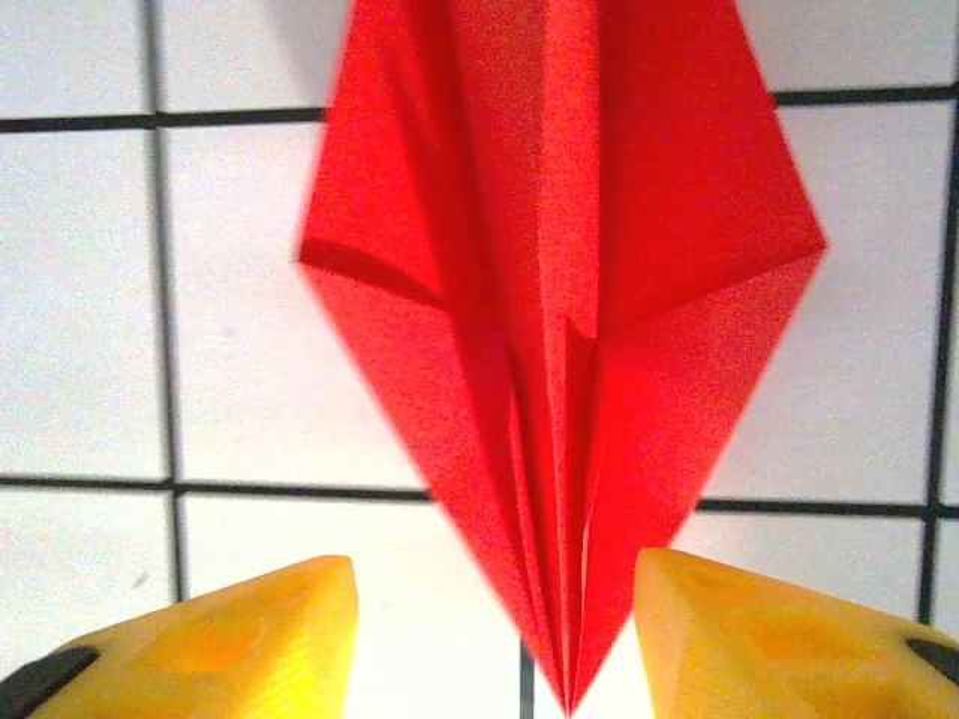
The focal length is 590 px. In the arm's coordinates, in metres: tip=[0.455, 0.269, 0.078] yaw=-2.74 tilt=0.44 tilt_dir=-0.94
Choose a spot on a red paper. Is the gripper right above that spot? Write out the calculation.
Red paper: at (564, 243)
Spot straight below the gripper: (512, 498)
Error right in the picture ≈ 0.014 m
Error up in the picture ≈ 0.060 m
Picture right, in the arm's axes = (cos(yaw), sin(yaw)) = (cos(-2.74), sin(-2.74)) = (-0.920, -0.391)
Picture up, in the arm's axes = (-sin(yaw), cos(yaw)) = (0.391, -0.920)
Move = error right · picture right + error up · picture up = 0.014 · (-0.920, -0.391) + 0.060 · (0.391, -0.920) = (0.011, -0.061) m
Goal = tip + move = (0.455, 0.269) + (0.011, -0.061) = (0.466, 0.208) m
Length of the move = √(0.011² + (-0.061)²) = 0.062 m
Lined up (within 0.02 m)? 0.062 ≥ 0.02, so no
